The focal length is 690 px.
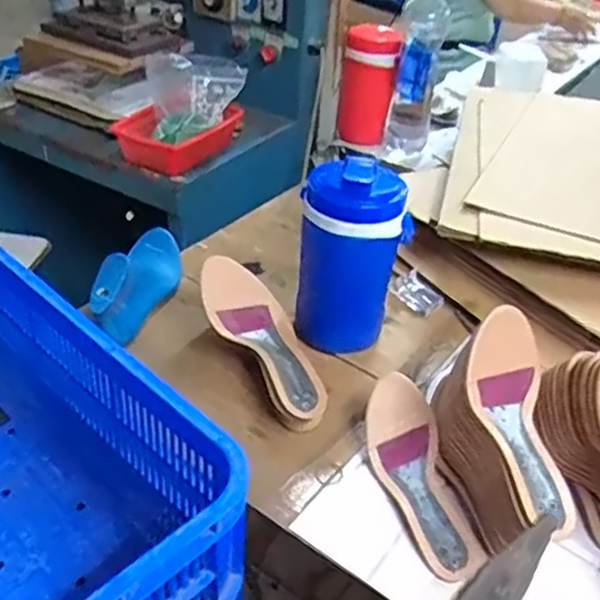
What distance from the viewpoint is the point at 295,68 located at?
1.451 m

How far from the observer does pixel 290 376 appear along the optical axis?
0.811 m

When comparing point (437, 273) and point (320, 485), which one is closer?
point (320, 485)

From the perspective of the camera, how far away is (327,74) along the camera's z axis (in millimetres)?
1438

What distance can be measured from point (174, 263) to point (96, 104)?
1.743ft

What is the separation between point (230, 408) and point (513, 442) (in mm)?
345

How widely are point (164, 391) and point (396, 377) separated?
27.7 cm

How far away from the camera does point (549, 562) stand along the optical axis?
702 mm

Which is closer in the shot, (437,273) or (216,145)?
(437,273)

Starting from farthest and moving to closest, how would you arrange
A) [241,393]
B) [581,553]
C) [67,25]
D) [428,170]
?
1. [67,25]
2. [428,170]
3. [241,393]
4. [581,553]

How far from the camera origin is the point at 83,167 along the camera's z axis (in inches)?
50.48

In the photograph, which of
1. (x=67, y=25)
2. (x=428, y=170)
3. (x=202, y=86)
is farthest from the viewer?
(x=67, y=25)

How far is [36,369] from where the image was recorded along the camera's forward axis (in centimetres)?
87.1

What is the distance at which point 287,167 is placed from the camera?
5.091 ft

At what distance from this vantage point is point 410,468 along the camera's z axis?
74.8cm

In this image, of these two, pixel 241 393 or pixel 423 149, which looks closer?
pixel 241 393

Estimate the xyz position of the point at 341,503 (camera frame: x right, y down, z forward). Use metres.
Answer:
(0.044, 0.217, 0.733)

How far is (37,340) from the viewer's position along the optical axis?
0.834 metres

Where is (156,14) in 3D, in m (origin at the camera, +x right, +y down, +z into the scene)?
(-0.322, -0.642, 1.540)

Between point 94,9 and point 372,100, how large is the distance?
0.608 meters

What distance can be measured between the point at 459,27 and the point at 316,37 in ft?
3.872

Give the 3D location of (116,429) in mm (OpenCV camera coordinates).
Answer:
(-200, 141, 749)

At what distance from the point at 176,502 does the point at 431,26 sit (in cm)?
105.6
